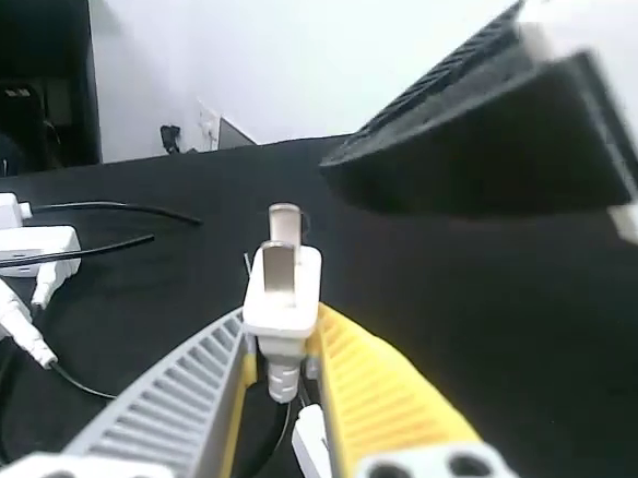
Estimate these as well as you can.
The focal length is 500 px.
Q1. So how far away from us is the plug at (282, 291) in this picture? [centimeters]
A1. 10.8 cm

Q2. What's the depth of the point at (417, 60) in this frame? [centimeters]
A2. 77.1 cm

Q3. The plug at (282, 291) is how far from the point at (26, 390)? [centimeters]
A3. 21.4 cm

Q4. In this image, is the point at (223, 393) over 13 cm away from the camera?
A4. No

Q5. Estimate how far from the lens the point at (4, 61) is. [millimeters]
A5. 1293 mm

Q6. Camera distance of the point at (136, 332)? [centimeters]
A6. 29.6 cm

